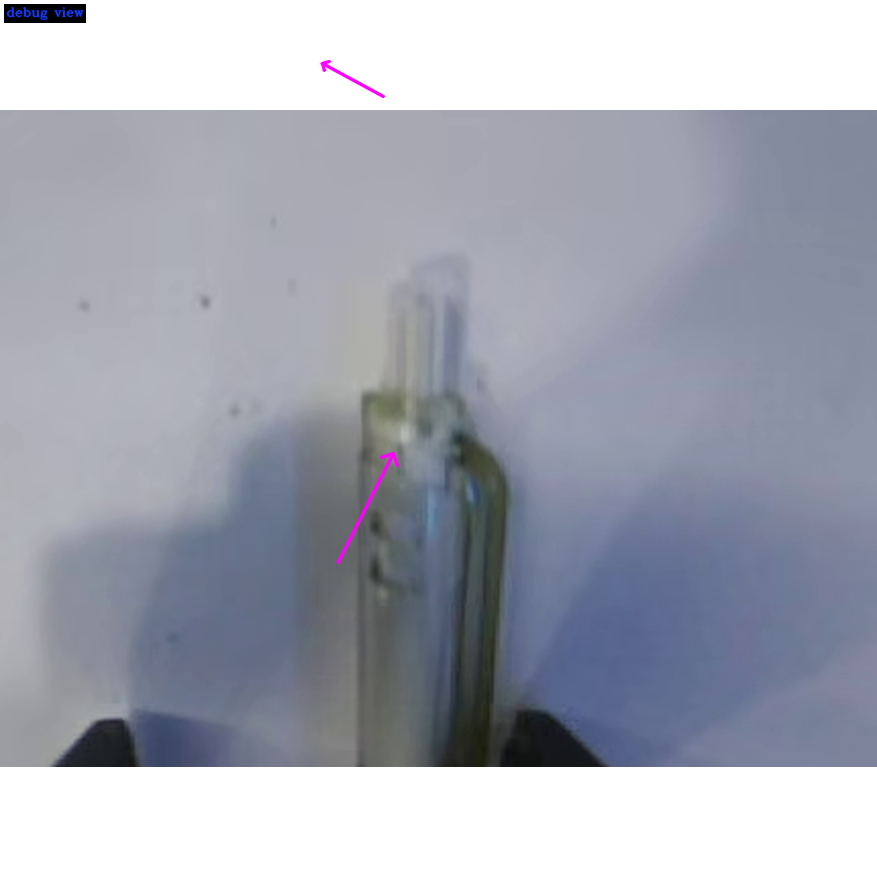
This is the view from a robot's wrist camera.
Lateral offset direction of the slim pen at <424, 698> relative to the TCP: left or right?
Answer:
right
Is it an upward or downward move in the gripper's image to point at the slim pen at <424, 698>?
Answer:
up
